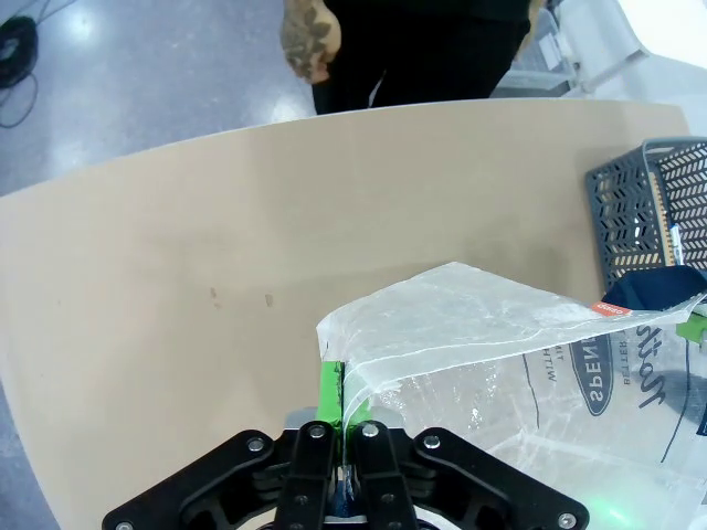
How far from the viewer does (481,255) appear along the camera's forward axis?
0.455 meters

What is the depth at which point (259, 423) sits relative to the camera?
1.329ft

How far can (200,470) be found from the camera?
0.089m

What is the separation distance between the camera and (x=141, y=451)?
38.1 cm

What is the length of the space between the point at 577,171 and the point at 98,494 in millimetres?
757

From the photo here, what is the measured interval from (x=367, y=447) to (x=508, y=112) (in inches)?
19.32

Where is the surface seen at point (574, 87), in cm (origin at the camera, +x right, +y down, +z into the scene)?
(99.3, -81.9, 148.0)

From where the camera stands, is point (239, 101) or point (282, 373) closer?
point (282, 373)

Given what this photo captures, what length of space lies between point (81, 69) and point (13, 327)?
4.805 feet

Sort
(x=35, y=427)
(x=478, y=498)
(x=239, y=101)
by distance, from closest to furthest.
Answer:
(x=478, y=498)
(x=35, y=427)
(x=239, y=101)

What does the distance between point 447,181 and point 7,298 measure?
555 mm

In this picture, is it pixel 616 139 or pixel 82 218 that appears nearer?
pixel 82 218

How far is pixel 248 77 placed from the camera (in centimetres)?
135.3

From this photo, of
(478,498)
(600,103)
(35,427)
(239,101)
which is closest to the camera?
(478,498)

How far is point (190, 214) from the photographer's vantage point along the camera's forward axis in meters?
0.401

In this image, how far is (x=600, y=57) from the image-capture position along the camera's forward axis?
131.0 centimetres

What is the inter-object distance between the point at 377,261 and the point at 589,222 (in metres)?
0.310

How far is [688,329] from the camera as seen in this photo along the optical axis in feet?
0.692

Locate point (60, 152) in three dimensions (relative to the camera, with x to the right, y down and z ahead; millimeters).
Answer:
(-1152, -463, 1235)

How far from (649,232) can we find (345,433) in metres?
0.427

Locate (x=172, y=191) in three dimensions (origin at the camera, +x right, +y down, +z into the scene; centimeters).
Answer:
(-19.5, -8.5, 39.8)

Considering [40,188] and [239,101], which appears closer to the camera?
[40,188]

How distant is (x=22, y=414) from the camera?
1.163 feet
